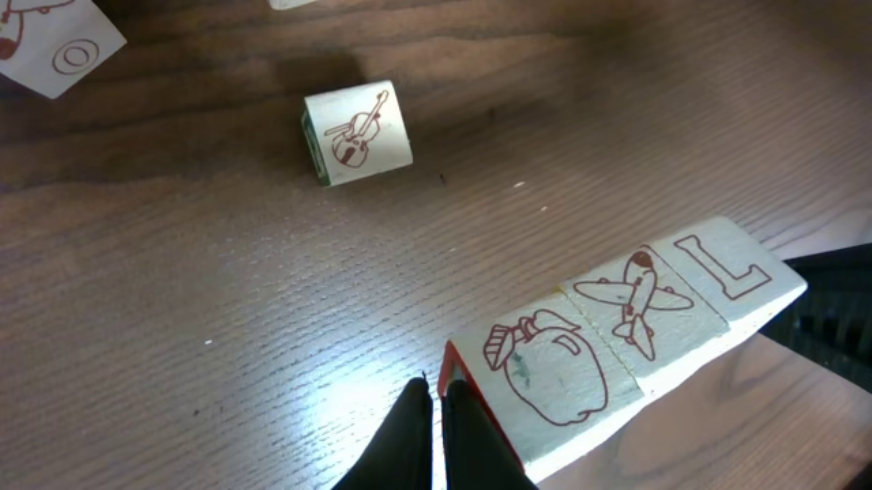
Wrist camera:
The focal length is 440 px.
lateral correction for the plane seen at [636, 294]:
right
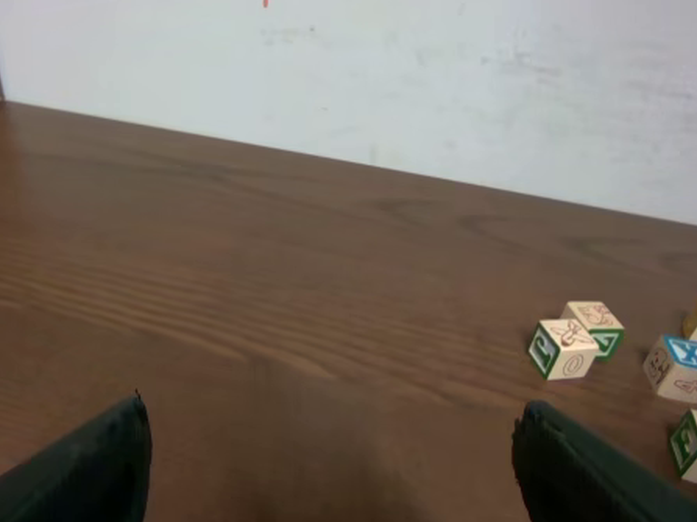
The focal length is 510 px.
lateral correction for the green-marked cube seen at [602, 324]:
right
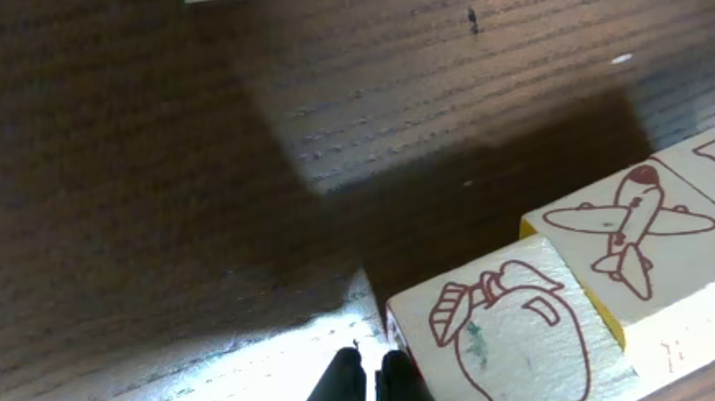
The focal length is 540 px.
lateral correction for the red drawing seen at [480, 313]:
right
